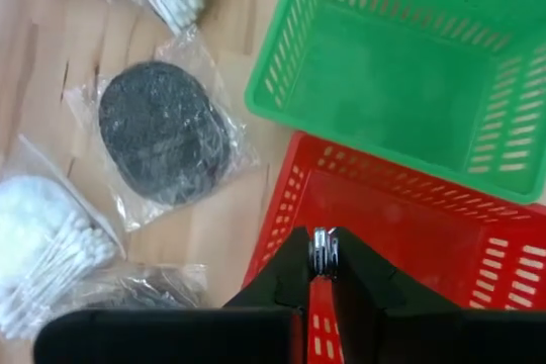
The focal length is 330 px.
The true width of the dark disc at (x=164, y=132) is 7.3 cm.
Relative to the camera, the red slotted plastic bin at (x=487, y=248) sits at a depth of 21.1 cm.
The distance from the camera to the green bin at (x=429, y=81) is 22.0 cm.
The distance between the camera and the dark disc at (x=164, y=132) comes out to 20.8 cm.
